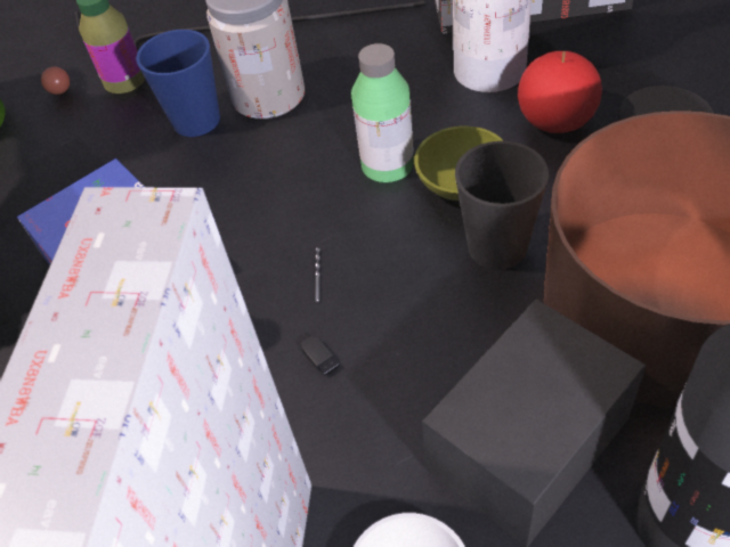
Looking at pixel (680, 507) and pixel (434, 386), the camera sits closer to pixel (680, 507).
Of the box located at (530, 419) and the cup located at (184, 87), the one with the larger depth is the cup.
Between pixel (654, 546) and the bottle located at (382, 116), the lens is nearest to pixel (654, 546).
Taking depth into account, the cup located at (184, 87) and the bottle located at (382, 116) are 20.8cm apart.
